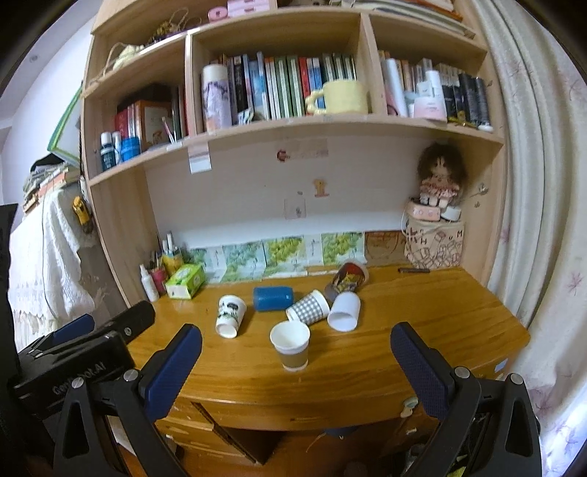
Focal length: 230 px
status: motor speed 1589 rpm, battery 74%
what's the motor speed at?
the motor speed is 1589 rpm.
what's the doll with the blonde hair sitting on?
the doll's hair is dark, not blonde
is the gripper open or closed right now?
it's open
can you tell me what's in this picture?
a black gripper faces a wooden desk with several cups on it, some lying on their sides, below shelves full of books and next to a pale curtain.
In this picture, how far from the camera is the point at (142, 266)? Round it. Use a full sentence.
From the viewpoint of this photo, the point at (142, 266) is 25 inches away.
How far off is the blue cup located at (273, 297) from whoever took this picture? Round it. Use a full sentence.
The estimated depth of the blue cup located at (273, 297) from the camera is 22 inches.
